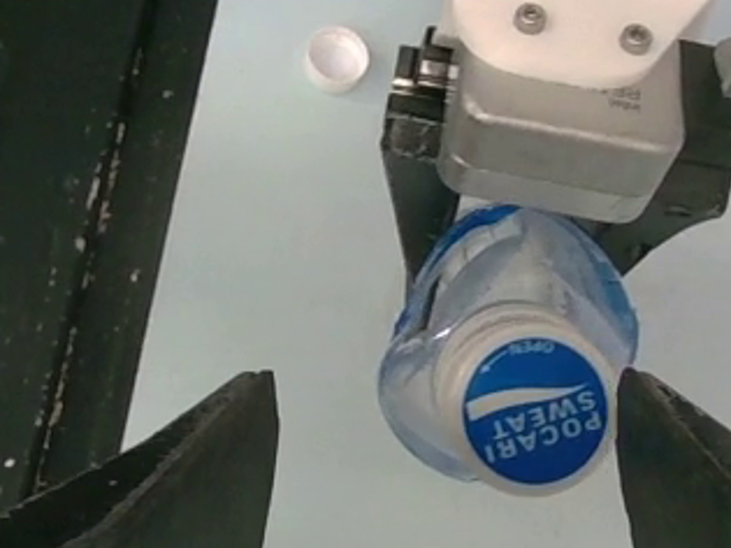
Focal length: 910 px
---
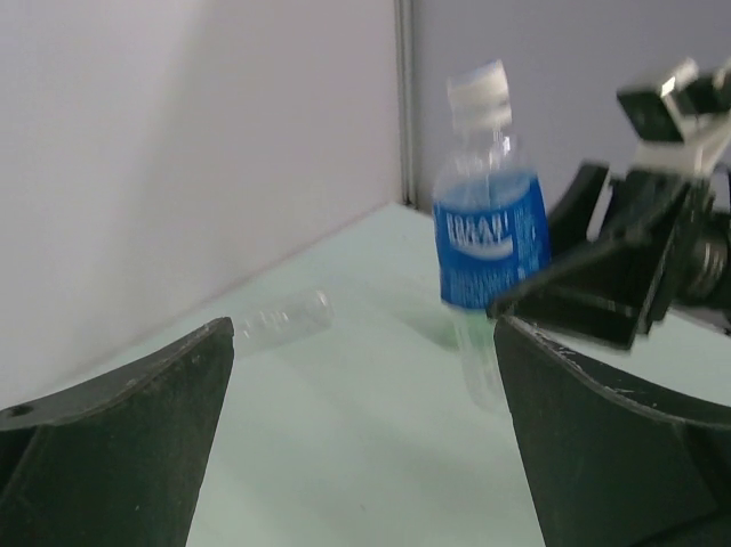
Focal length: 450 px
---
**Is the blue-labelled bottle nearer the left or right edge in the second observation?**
right

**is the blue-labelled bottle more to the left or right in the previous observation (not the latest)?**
right

